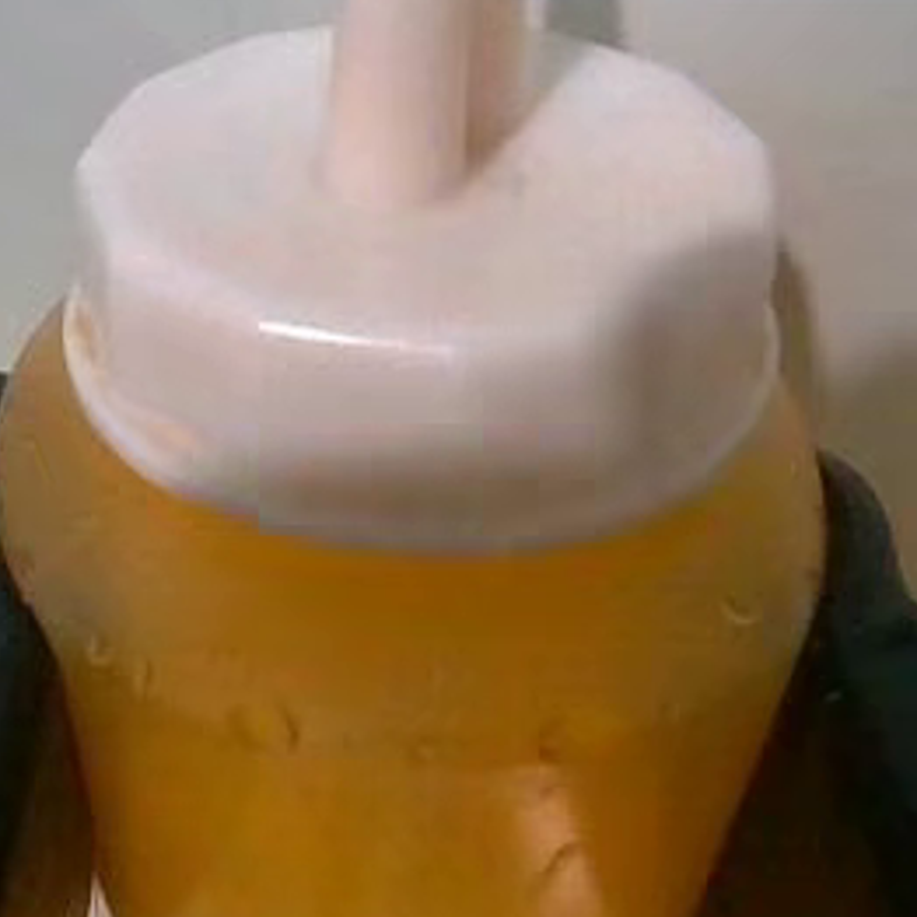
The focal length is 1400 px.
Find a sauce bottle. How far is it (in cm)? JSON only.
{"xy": [411, 477], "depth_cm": 6.0}
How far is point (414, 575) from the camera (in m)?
0.062
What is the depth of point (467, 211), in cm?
6.3
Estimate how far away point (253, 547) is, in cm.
6.4
